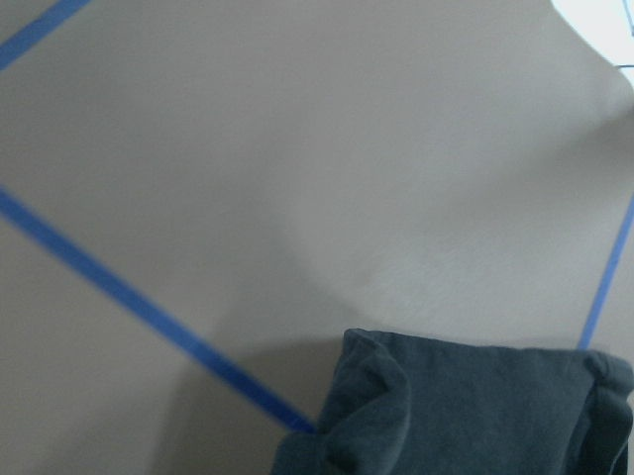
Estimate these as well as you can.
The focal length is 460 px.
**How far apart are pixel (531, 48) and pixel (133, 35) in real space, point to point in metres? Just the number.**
0.32

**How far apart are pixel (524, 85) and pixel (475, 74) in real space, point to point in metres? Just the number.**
0.05

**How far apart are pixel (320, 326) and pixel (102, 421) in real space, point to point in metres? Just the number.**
0.12

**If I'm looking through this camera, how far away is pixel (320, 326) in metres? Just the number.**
0.27

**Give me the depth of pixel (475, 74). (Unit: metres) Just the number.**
0.36

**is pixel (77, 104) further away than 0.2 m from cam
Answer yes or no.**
yes

